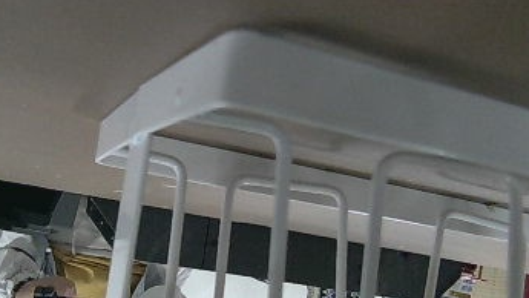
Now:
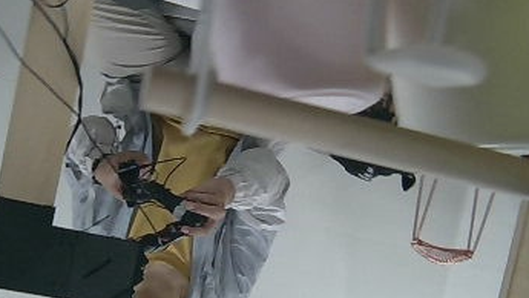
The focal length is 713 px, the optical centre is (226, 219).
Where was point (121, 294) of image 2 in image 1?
out of view
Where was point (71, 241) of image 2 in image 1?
out of view
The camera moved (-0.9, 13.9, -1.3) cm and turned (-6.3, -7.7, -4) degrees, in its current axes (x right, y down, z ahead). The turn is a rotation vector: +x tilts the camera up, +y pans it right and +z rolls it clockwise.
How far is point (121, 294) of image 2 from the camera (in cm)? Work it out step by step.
Same point in image 1: out of view, so can't triangulate
Depth ≈ 124.8 cm
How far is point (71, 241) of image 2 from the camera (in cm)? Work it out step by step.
Same point in image 1: out of view, so can't triangulate
Depth ≈ 120.9 cm
